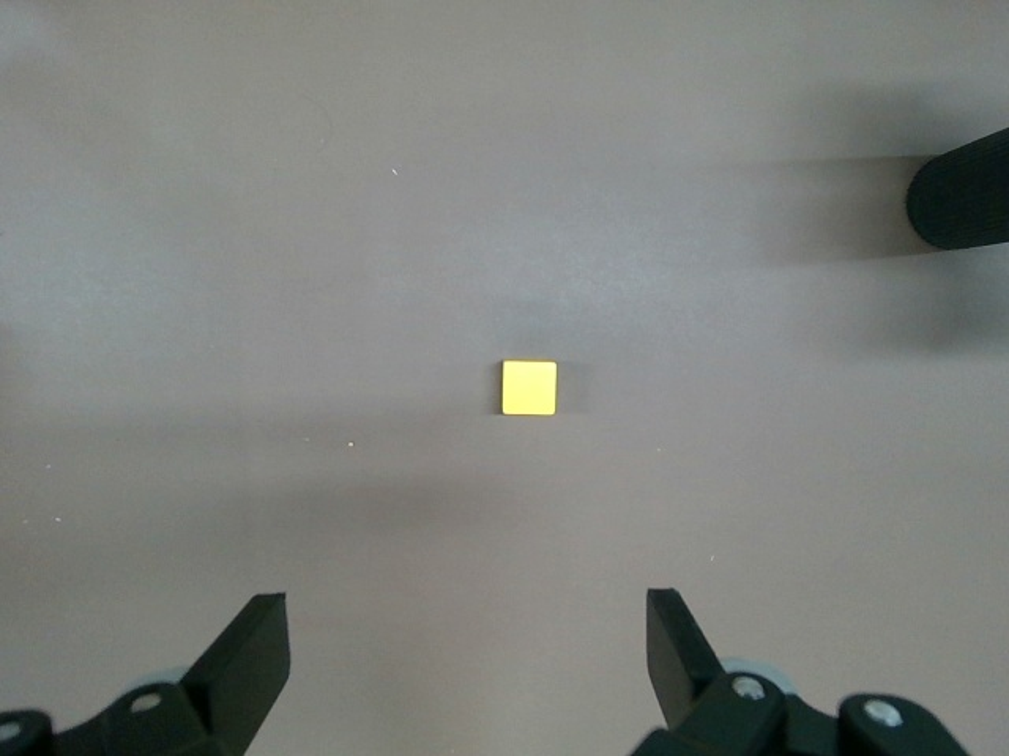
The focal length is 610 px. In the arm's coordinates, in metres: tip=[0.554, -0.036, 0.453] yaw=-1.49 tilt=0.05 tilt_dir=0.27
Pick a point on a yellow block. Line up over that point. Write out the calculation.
Yellow block: pixel (527, 378)
Where the gripper would land: (498, 410)
Offset right in the image ~ 0.029 m
Offset up in the image ~ 0.035 m
Image right, in the arm's axes = (cos(yaw), sin(yaw)) = (cos(-1.49), sin(-1.49)) = (0.081, -0.997)
Image up, in the arm's axes = (-sin(yaw), cos(yaw)) = (0.997, 0.081)
Move = offset right * image right + offset up * image up = 0.029 * (0.081, -0.997) + 0.035 * (0.997, 0.081) = (0.037, -0.026) m
New position = tip + move = (0.554, -0.036) + (0.037, -0.026) = (0.591, -0.062) m
Length of the move = sqrt(0.037**2 + (-0.026)**2) = 0.045 m
Lined up already (within 0.02 m)? 0.045 >= 0.02, so no
